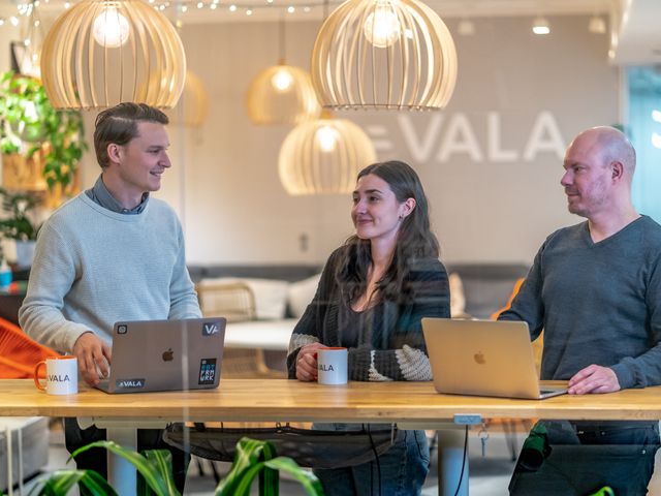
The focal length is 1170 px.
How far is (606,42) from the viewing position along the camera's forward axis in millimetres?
3603

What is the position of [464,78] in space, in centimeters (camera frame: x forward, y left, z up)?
(366, -42, 53)

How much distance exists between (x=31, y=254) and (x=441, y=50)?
4.11 metres

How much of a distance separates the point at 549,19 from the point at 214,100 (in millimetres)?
1114

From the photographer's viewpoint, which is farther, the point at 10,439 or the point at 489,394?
the point at 10,439

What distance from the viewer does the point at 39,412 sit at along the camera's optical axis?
282cm

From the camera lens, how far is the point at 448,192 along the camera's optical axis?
3.64m

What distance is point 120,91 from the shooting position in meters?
3.80

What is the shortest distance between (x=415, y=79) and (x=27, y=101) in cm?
338

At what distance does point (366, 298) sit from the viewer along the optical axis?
10.8ft

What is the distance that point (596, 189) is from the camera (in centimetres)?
320

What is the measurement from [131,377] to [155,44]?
49.0 inches

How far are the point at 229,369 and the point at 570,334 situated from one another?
1184 mm

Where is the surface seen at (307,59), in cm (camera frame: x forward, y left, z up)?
(375, 7, 60)

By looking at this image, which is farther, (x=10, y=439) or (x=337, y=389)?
(x=10, y=439)

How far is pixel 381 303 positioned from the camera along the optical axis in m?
3.27

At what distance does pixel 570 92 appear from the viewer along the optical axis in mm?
3628

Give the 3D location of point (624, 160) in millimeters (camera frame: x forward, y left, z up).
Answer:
(3299, -827, 246)

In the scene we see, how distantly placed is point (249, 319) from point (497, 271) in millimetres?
822

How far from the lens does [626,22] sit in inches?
140

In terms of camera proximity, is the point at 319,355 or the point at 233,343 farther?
the point at 233,343
